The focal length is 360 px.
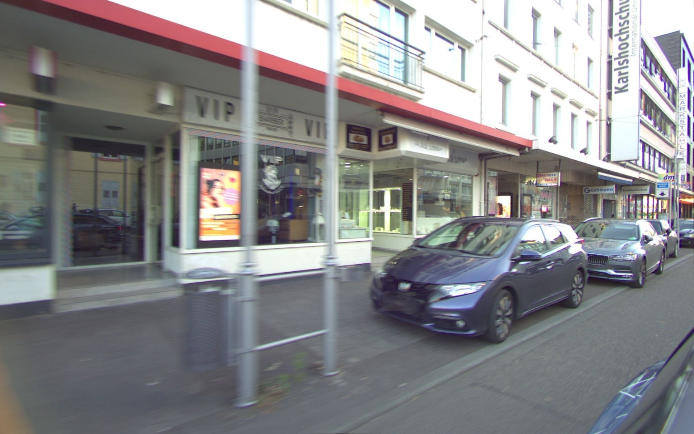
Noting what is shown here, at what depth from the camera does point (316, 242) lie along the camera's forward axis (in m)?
7.63

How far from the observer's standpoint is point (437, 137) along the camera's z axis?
8604 mm

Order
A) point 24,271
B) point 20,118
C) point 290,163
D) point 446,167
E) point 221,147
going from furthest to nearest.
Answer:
1. point 221,147
2. point 446,167
3. point 290,163
4. point 20,118
5. point 24,271

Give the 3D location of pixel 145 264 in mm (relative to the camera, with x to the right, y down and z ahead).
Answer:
(-4108, 1034, 7479)

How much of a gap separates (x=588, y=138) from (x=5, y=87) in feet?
73.5

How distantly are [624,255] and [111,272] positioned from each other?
10.6m

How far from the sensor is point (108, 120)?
5.90 meters

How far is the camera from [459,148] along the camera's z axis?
10.8 meters

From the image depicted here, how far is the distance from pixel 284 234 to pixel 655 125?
3476 cm

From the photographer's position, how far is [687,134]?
37.0 m

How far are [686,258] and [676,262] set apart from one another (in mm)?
1695

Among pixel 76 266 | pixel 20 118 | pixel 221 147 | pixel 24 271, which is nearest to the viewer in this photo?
pixel 24 271

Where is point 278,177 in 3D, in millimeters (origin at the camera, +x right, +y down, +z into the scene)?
(-1775, -950, 9932)

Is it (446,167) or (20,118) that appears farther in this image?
(446,167)

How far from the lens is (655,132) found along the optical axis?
2957 cm

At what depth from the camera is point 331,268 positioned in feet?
26.0

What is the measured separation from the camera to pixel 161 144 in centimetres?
779

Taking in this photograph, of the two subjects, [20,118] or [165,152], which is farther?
[165,152]

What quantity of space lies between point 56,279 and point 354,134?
6026 millimetres

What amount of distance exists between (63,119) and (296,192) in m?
4.55

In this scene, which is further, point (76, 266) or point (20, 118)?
point (76, 266)

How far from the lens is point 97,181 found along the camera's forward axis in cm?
1165

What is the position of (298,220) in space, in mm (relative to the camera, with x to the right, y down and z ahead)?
(-1022, 178, 8305)
